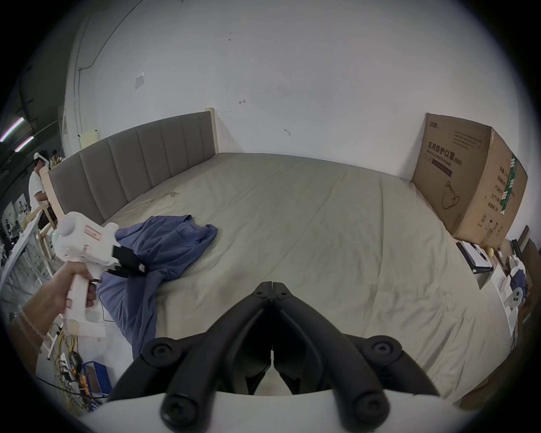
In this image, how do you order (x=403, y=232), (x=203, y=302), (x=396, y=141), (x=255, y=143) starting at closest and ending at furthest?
(x=203, y=302), (x=403, y=232), (x=396, y=141), (x=255, y=143)

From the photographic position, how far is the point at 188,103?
1039 millimetres

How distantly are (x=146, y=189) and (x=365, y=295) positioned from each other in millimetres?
1007

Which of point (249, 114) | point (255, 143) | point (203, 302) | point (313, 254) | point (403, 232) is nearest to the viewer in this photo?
point (203, 302)

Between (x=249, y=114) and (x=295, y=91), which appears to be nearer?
(x=295, y=91)

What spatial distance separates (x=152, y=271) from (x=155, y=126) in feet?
2.554

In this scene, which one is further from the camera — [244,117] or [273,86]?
[244,117]

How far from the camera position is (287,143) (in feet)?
3.354

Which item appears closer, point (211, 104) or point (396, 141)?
point (396, 141)

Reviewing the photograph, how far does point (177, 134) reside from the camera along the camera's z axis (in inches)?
30.92

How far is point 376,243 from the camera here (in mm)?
377

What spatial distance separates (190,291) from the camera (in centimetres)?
28.1

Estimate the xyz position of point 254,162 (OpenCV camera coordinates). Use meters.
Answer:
(-0.097, -0.322, 0.918)

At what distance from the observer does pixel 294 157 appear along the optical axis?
100.3cm

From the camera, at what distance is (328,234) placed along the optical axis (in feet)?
1.355

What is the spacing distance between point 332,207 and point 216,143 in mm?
1089

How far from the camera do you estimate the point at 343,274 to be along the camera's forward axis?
311mm

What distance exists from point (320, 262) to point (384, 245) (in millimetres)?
206

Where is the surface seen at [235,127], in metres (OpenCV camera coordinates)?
(-0.263, -0.672, 1.071)

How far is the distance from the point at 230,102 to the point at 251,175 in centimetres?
70.1

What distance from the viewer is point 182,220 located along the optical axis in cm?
44.1

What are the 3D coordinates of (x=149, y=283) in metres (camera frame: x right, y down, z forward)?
(-0.266, 0.145, 0.267)

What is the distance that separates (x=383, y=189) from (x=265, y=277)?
707 mm
